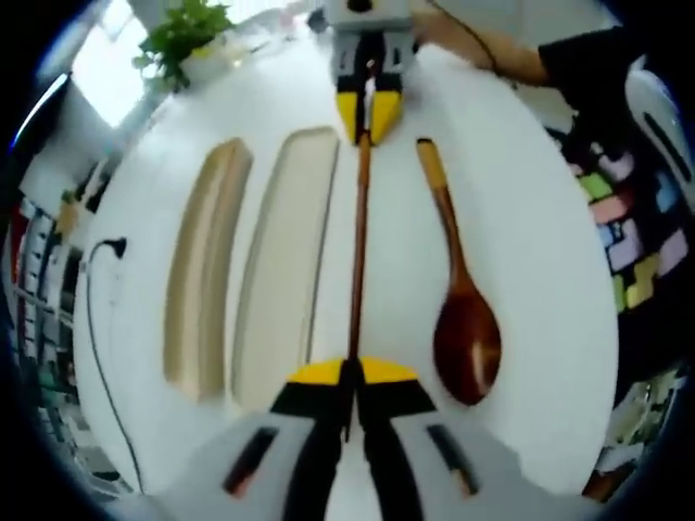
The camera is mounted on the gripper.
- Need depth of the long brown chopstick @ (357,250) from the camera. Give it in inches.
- Approximately 5.6 inches.
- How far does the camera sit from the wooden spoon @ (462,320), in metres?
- Approximately 0.103 metres.
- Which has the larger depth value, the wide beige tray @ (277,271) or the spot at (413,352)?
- The wide beige tray @ (277,271).
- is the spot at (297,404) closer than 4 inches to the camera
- Yes.
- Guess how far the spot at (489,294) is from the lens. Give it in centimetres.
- Approximately 11.8 centimetres.
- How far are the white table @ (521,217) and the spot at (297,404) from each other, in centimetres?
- Approximately 17.3 centimetres.
